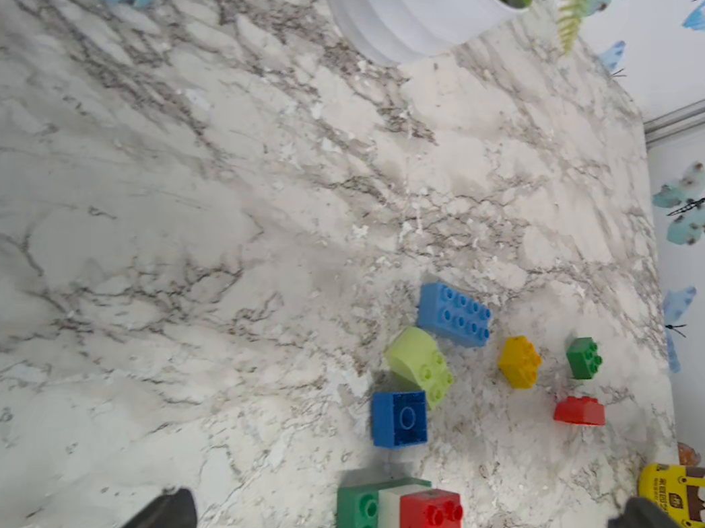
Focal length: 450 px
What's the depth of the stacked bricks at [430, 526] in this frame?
9.7 inches.
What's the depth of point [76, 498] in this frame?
8.1 inches.
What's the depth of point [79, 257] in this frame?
8.7 inches.
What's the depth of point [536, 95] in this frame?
21.3 inches.
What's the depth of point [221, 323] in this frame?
10.1 inches.
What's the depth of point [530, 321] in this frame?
17.5 inches.
